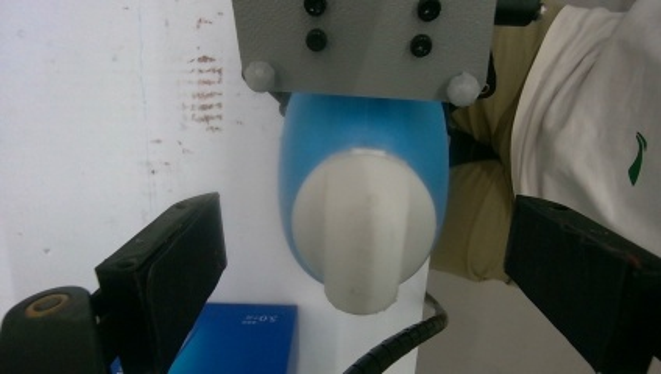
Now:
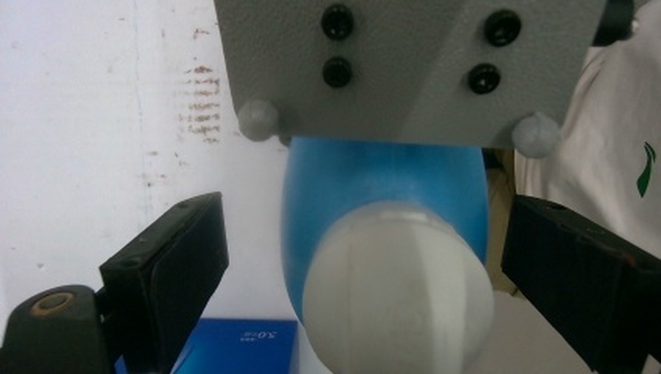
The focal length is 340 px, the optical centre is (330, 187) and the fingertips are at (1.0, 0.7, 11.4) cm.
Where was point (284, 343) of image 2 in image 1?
[285, 327]
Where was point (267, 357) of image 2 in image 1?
[268, 339]
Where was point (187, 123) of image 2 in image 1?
[190, 112]
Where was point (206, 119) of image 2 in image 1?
[209, 108]
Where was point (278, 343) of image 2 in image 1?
[278, 326]
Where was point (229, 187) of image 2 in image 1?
[232, 175]
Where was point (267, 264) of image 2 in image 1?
[268, 250]
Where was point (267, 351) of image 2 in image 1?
[268, 333]
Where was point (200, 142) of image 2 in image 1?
[203, 130]
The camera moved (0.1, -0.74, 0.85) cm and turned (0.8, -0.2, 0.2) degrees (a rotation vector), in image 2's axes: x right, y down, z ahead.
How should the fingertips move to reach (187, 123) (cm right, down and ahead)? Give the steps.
Match in image 1: (190, 112)
Lens distortion: small
Corrected for the turn = (190, 112) rotated by (-0.8, 0.2, -0.2) degrees = (192, 118)
Parallax in x = 192 - 187 = 5 px, too small to triangulate
Estimated depth ~ 32.7 cm
Right of the camera ~ -13.9 cm
Down from the camera ~ -6.2 cm
From the fingertips = (right, down, depth) - fingertips = (-13.9, -6.2, 32.7) - (1.0, 0.7, 11.4) = (-14.9, -6.9, 21.3) cm
Would closing now pinch that exact spot? no
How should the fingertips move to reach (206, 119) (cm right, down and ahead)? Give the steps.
Match in image 1: (209, 108)
Lens distortion: small
Corrected for the turn = (209, 108) rotated by (-0.8, 0.2, -0.2) degrees = (210, 114)
Parallax in y = 114 - 119 = -5 px, too small to triangulate
Estimated depth ~ 32.7 cm
Right of the camera = (x - centre x) * depth / focal length = (206 - 330) * 32.7 / 340 = -11.9 cm
Down from the camera = (y - centre y) * depth / focal length = (119 - 187) * 32.7 / 340 = -6.5 cm
From the fingertips = (right, down, depth) - fingertips = (-11.9, -6.5, 32.7) - (1.0, 0.7, 11.4) = (-12.9, -7.2, 21.3) cm
Would closing now pinch that exact spot? no
